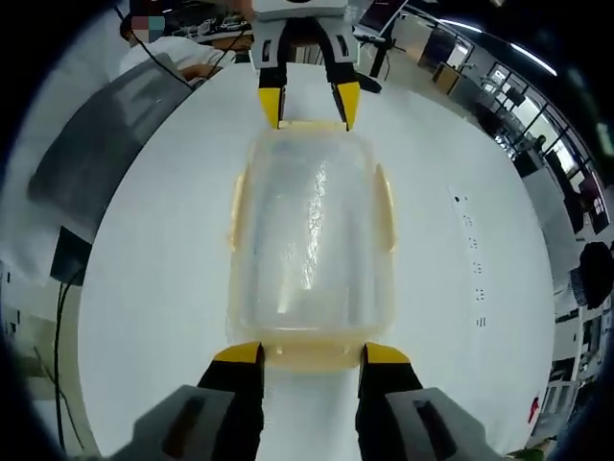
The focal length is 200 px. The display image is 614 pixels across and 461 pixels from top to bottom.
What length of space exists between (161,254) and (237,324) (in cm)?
12.5

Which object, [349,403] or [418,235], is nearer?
[349,403]

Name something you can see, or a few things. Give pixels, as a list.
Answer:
- side latches (387, 217)

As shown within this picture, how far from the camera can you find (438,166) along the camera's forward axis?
1.019 ft

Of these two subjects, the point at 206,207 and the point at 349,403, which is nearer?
the point at 349,403

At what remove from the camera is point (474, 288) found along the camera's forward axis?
0.225 metres

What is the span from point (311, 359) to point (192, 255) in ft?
0.554

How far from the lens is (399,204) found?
0.257m

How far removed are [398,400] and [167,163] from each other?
14.47 inches

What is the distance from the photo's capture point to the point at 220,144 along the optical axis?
265 mm

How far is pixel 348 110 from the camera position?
0.154 meters

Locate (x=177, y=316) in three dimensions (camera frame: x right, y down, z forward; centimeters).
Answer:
(-13.8, 7.5, 17.3)

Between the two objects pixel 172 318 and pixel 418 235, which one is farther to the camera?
pixel 418 235

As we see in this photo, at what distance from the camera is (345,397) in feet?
0.534

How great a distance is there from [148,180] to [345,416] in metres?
0.410

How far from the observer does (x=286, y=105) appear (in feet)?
1.057

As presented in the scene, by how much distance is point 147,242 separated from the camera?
19.6cm

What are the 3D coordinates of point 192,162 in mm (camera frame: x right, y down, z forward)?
(-172, -123, 247)
